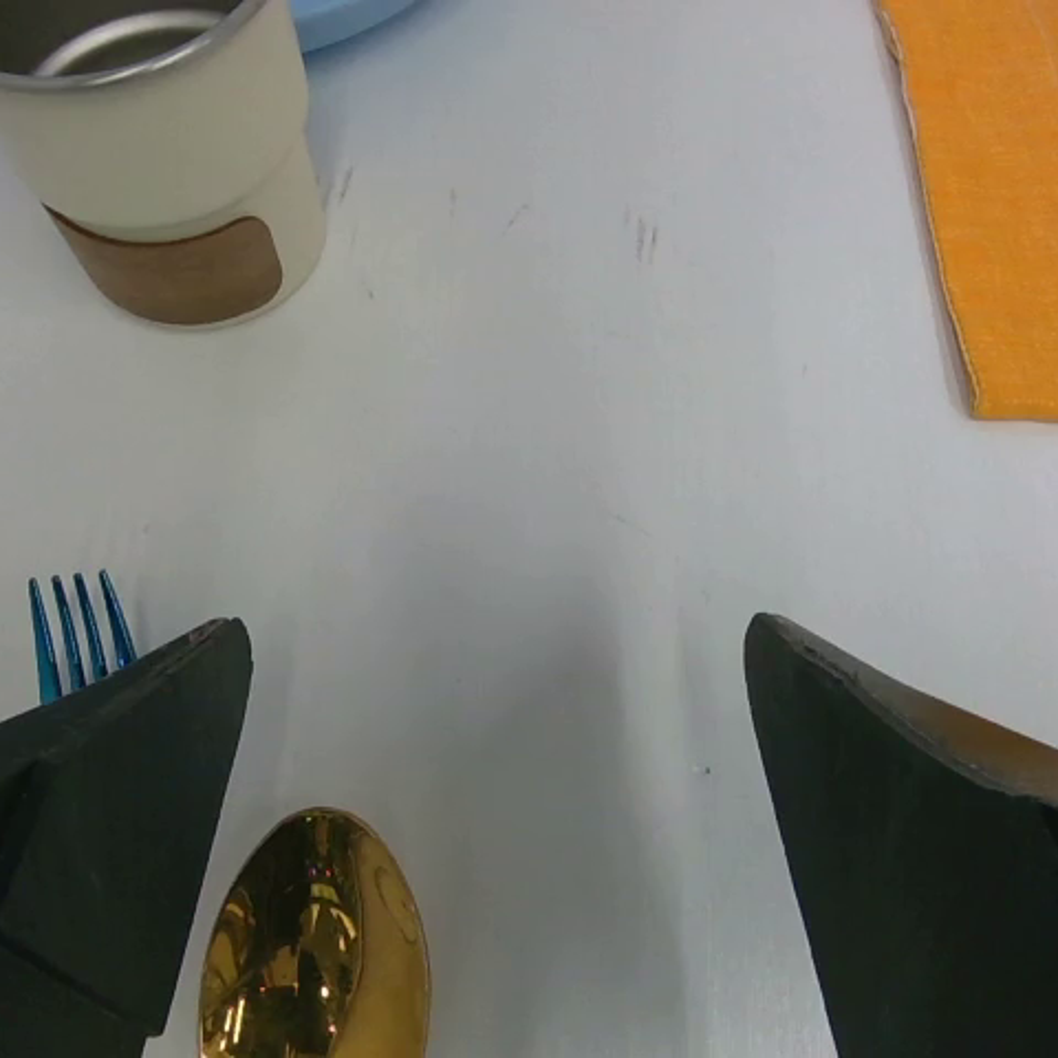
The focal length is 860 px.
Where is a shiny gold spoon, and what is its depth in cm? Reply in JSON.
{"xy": [316, 953], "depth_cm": 14.7}
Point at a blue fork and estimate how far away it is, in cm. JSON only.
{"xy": [47, 671], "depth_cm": 19.1}
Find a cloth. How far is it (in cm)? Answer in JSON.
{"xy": [1041, 100], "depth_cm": 25.9}
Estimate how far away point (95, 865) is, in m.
0.095
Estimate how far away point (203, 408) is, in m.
0.222
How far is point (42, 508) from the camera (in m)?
0.211
